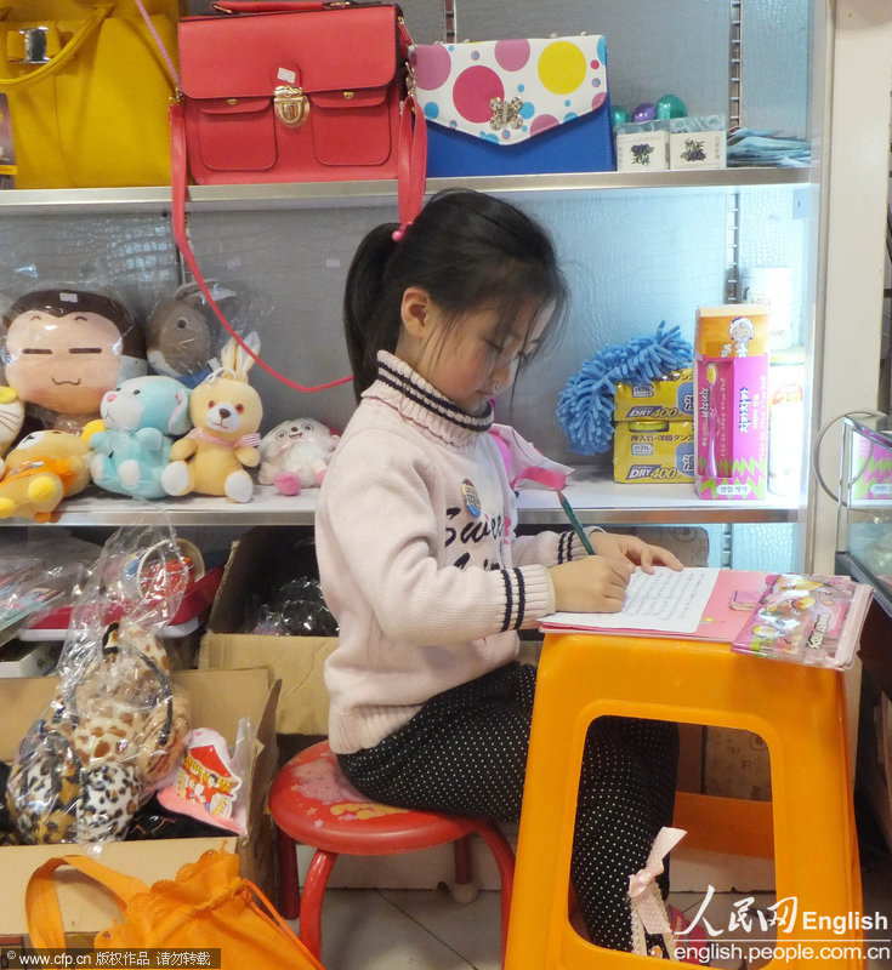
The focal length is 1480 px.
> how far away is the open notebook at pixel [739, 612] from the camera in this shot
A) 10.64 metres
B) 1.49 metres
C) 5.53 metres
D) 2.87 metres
B
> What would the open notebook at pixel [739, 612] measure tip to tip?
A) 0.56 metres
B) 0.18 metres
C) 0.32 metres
C
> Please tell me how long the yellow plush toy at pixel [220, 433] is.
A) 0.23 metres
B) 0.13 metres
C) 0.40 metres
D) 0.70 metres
A
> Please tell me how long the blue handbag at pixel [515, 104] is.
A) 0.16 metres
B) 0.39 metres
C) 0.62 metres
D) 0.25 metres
D
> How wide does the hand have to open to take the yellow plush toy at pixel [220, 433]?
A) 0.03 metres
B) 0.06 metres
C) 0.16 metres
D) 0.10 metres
D
